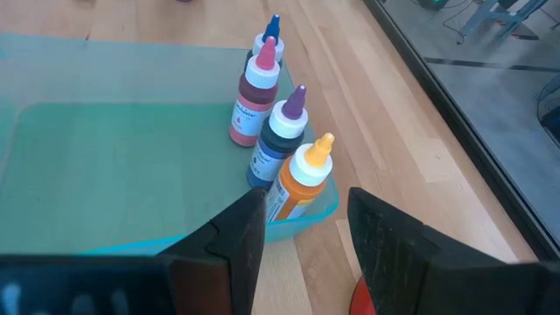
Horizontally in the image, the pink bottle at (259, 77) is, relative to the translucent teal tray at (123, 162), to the right.
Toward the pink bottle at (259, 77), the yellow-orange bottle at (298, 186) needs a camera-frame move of 3.0cm left, 8.6cm up and 3.3cm forward.
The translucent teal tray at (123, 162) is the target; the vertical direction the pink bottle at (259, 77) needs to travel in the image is down.
